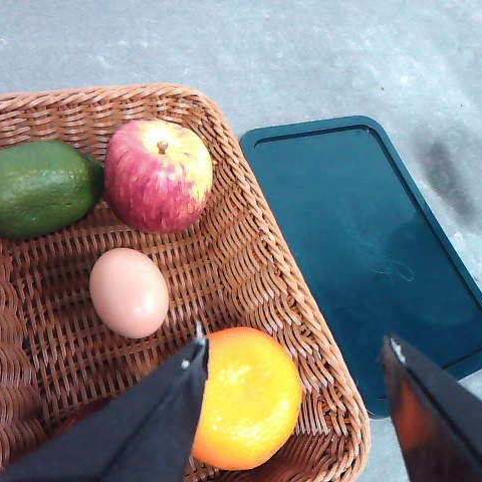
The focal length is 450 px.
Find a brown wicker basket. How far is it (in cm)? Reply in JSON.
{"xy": [42, 356], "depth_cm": 27.8}
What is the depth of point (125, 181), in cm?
28.9
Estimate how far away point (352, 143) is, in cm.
46.6
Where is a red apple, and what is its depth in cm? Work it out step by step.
Location: (159, 176)
Opposite edges: (158, 121), (158, 232)
Size in pixels = 232 - 121 = 111 px
Actual size: about 7.6 cm
Distance = focal length * actual size / size in pixels = 450 * 7.6 / 111 = 30.8 cm
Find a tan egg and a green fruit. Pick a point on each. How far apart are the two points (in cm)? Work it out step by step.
Tan egg: at (130, 291), depth: about 27.5 cm
Green fruit: at (29, 190), depth: about 27.3 cm
Difference in the image plane: about 8.5 cm
Depth difference = 27.5 - 27.3 = 0.2 cm
Distance = sqrt(difference in the image plane^2 + depth difference^2) = sqrt(8.5^2 + 0.2^2) = 8.5 cm
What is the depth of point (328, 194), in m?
0.424
